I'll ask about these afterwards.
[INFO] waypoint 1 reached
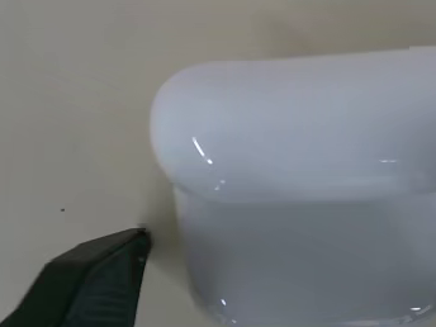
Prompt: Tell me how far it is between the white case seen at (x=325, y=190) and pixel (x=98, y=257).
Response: ~3.8 cm.

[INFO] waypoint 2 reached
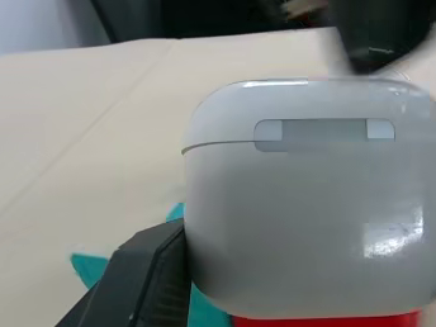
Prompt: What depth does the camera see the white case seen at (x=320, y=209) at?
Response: ~8.5 cm.

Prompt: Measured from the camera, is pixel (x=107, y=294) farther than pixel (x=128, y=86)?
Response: No.

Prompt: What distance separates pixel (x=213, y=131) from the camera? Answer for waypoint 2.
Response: ~9.1 cm.

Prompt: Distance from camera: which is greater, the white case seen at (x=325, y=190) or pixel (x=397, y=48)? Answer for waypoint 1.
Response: Pixel (x=397, y=48).

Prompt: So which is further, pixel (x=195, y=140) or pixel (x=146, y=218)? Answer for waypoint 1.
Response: Pixel (x=146, y=218).

